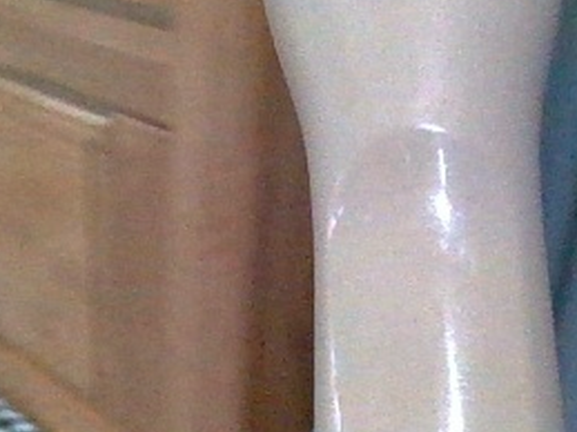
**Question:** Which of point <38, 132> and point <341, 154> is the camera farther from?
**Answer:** point <38, 132>

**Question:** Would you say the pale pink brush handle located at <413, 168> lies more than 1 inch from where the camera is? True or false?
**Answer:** true

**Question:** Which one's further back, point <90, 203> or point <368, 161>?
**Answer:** point <90, 203>

